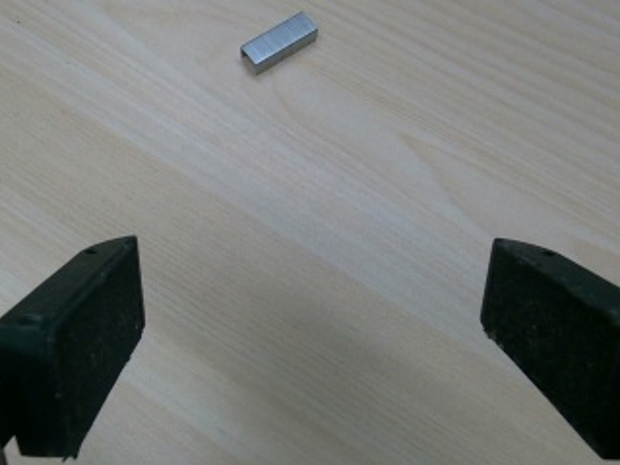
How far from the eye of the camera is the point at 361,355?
0.545ft

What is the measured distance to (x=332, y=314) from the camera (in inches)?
6.65

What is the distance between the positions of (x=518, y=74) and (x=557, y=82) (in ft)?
0.062

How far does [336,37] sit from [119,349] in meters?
0.178

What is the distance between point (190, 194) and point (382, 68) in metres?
0.109

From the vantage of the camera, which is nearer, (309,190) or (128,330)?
(128,330)

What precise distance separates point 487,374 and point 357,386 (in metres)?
0.051

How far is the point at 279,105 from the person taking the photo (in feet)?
0.631

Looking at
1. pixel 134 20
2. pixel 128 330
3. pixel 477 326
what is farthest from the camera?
pixel 134 20

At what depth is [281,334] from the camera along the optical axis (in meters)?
0.165

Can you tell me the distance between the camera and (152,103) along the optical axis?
18.6 cm

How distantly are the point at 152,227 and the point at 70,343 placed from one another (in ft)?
0.369

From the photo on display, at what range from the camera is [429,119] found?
19.8 cm

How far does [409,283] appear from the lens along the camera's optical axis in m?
0.176

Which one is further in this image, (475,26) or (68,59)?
(475,26)

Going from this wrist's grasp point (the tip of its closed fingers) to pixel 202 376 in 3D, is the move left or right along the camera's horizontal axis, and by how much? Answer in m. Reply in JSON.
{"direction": "left", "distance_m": 0.041}

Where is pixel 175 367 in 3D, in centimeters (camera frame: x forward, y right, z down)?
(15.7, -5.2, 5.2)

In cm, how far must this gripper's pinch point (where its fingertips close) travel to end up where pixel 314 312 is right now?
6.1

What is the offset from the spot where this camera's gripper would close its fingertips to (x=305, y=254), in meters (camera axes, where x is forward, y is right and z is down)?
(0.062, -0.002, 0.003)

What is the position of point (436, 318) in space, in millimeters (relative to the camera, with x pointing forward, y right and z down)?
(173, 50, 35)

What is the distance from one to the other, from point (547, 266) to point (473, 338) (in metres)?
0.098

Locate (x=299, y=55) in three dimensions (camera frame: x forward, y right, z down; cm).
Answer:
(20.1, -0.5, -8.5)

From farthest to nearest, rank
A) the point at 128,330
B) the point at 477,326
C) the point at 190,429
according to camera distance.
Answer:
the point at 477,326, the point at 190,429, the point at 128,330

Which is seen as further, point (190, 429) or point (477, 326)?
point (477, 326)

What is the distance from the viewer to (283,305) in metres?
0.168

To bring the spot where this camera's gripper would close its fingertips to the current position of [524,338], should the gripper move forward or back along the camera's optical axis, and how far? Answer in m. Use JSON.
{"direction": "back", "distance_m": 0.026}

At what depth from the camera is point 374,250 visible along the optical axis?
0.178m
